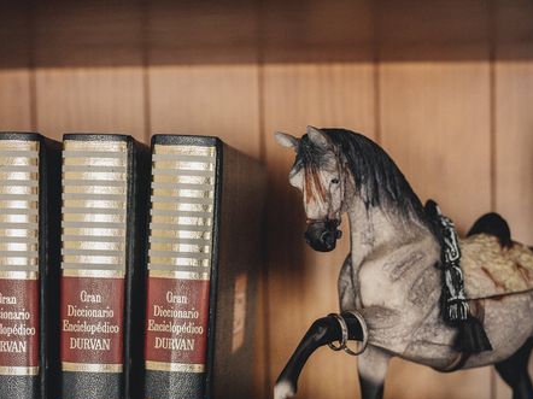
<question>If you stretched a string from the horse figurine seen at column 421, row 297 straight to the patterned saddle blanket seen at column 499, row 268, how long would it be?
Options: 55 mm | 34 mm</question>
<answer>55 mm</answer>
